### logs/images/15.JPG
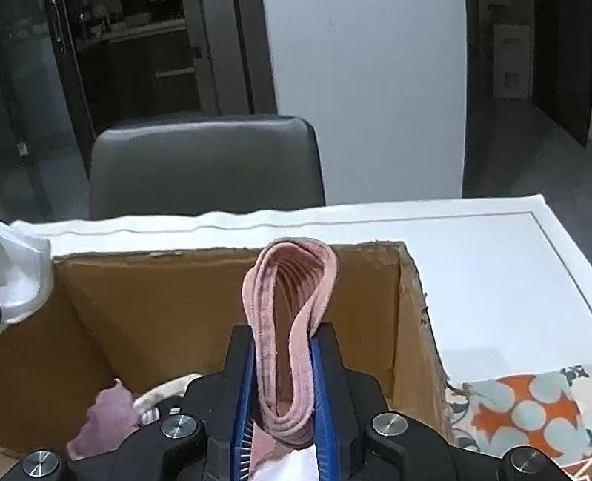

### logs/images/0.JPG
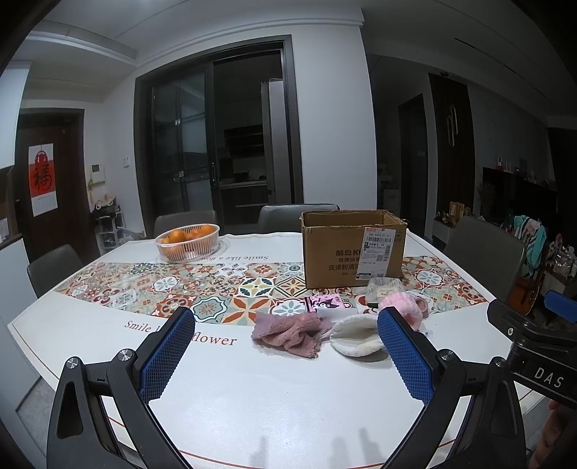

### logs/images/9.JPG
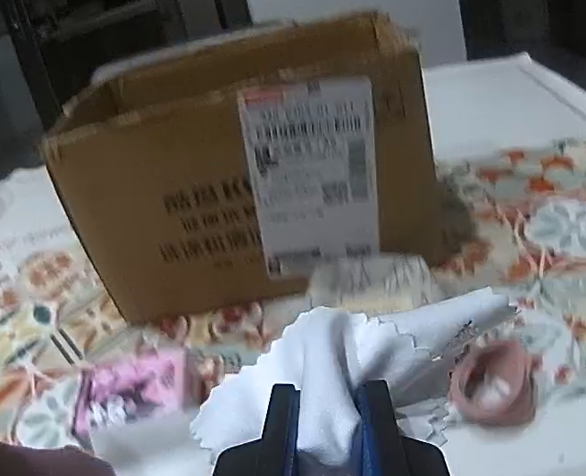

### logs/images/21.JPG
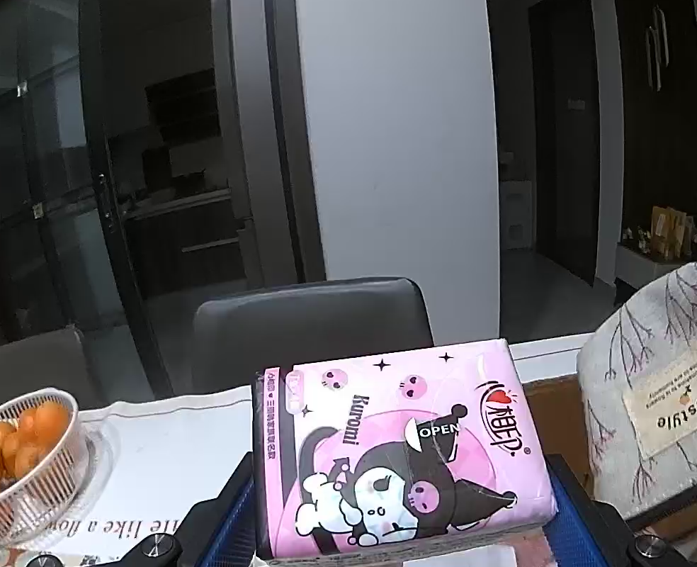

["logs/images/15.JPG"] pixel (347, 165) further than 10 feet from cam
no
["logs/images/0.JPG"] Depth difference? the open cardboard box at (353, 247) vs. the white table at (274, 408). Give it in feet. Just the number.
0.7
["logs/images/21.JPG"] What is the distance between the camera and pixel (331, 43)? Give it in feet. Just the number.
3.9
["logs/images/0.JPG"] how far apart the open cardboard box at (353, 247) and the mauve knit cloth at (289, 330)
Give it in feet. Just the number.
0.8
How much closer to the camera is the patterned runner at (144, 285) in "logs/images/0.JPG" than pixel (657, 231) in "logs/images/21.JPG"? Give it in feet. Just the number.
4.6
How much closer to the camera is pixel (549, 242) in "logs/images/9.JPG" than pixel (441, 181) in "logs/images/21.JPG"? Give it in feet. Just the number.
3.2
